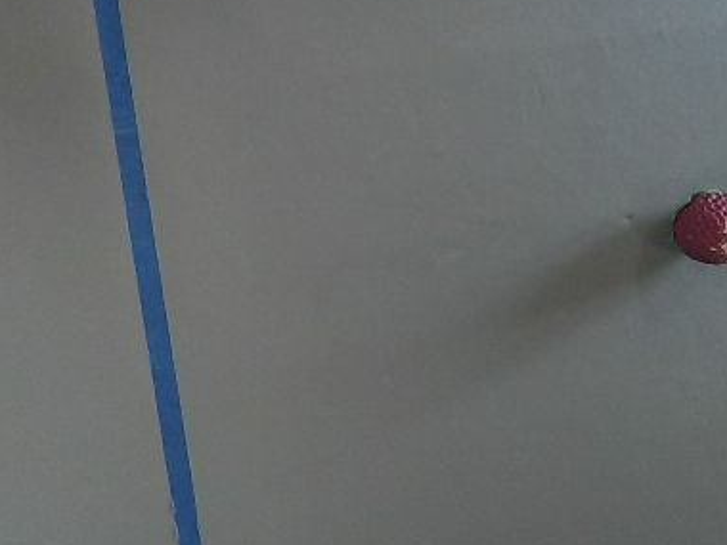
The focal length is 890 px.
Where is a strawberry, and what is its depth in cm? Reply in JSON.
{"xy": [712, 226], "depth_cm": 35.7}
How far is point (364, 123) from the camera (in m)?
0.37
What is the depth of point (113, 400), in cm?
37.1
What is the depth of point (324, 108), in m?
0.37
